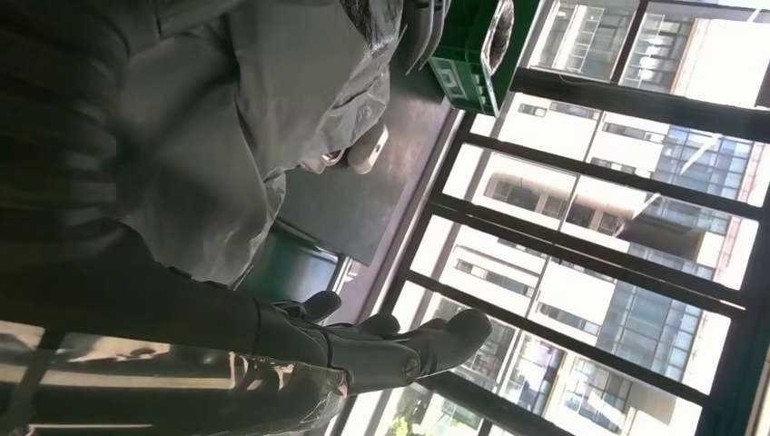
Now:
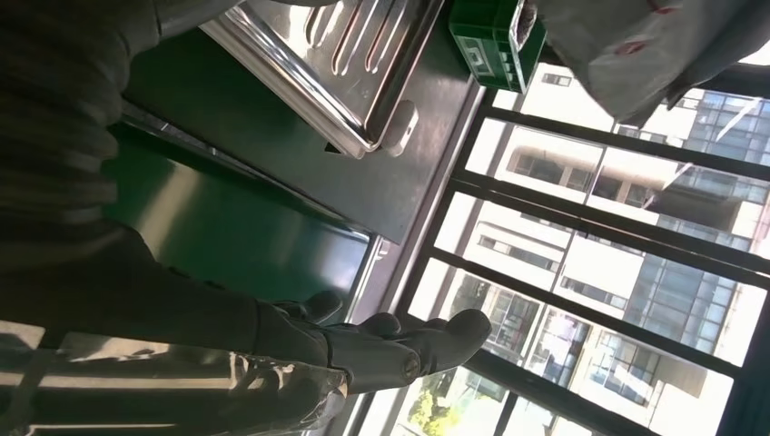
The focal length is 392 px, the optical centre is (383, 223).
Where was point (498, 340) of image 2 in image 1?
[474, 365]
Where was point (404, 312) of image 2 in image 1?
hidden
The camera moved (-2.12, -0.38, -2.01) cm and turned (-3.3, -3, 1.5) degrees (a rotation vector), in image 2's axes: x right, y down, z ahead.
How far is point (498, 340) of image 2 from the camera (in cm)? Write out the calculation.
Same point in image 1: (474, 365)
Lens distortion: small
Corrected for the turn = (474, 365) rotated by (3.3, 3, -1.5) degrees = (497, 339)
Shift in x = 497 − 498 = -1 px, too small to triangulate
Estimated depth ≈ 278.1 cm
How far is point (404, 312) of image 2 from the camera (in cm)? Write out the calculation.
Same point in image 1: hidden, so can't triangulate
Estimated depth ≈ 307.6 cm
